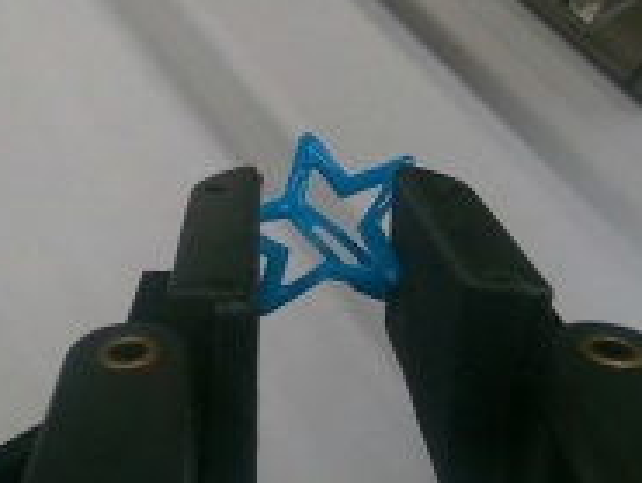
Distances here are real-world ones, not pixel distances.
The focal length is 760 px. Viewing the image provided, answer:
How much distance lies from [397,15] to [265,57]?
1.77 inches

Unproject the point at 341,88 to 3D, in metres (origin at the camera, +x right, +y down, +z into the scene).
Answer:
(0.006, -0.044, 0.218)

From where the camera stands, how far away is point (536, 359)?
0.243ft

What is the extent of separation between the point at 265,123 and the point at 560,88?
8.8 centimetres

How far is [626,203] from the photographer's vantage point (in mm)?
209

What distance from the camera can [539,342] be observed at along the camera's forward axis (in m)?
0.075

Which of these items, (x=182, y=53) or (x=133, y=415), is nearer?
(x=133, y=415)

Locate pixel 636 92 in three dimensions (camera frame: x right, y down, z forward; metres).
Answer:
(0.090, -0.044, 0.224)

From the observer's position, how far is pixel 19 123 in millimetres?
201

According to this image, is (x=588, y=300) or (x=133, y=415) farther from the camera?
(x=588, y=300)

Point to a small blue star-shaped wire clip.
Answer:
(331, 231)

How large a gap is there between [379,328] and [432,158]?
5.3cm

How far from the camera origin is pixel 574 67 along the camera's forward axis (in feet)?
0.755

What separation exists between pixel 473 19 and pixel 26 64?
13.7cm

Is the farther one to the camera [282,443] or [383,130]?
[383,130]

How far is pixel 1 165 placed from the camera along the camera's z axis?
0.637ft

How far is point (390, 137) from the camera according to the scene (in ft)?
0.694

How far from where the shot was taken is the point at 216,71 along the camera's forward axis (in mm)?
216
